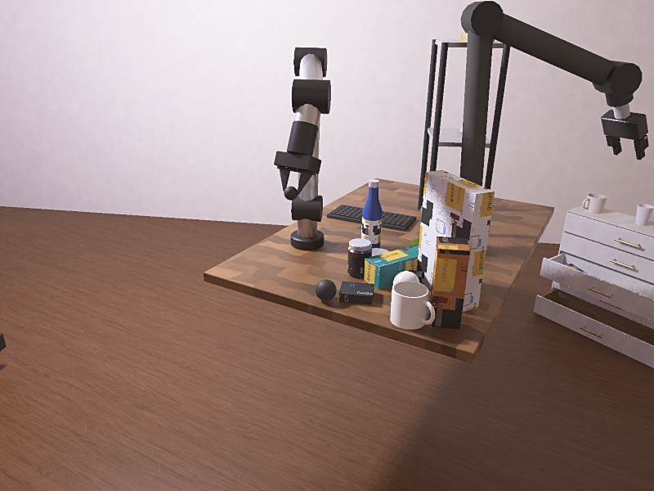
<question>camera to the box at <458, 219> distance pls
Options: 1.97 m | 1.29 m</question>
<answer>1.29 m</answer>
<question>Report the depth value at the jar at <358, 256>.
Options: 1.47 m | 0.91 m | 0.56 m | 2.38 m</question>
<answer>1.47 m</answer>
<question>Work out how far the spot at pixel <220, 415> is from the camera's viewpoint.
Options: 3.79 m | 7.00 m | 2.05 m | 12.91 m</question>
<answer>2.05 m</answer>
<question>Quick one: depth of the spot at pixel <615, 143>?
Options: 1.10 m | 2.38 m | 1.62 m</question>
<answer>1.62 m</answer>
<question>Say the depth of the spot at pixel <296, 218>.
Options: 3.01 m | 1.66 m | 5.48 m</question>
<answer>1.66 m</answer>
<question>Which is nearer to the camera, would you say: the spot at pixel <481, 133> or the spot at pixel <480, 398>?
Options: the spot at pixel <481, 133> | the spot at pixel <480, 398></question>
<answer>the spot at pixel <481, 133></answer>
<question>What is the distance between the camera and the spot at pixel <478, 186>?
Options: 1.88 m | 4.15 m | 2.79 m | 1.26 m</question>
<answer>1.26 m</answer>
